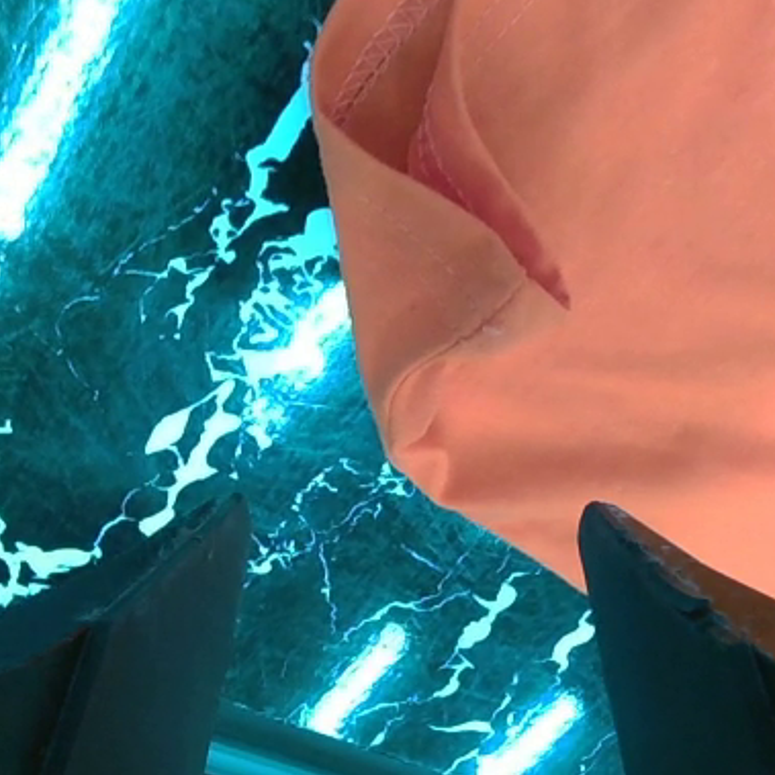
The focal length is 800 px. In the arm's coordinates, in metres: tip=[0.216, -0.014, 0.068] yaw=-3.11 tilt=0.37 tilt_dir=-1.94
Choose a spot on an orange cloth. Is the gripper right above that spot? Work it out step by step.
Orange cloth: pixel (704, 193)
Going straight down, the gripper lands at: (392, 420)
Error right in the picture ~ 0.076 m
Error up in the picture ~ 0.044 m
Picture right, in the arm's axes = (cos(yaw), sin(yaw)) = (cos(-3.11), sin(-3.11)) = (-1.000, -0.032)
Picture up, in the arm's axes = (-sin(yaw), cos(yaw)) = (0.032, -1.000)
Move = error right * picture right + error up * picture up = 0.076 * (-1.000, -0.032) + 0.044 * (0.032, -1.000) = (-0.075, -0.046) m
Goal = tip + move = (0.216, -0.014) + (-0.075, -0.046) = (0.141, -0.060) m
Distance to move = sqrt((-0.075)**2 + (-0.046)**2) = 0.088 m
Lined up (within 0.02 m)? 0.088 >= 0.02, so no
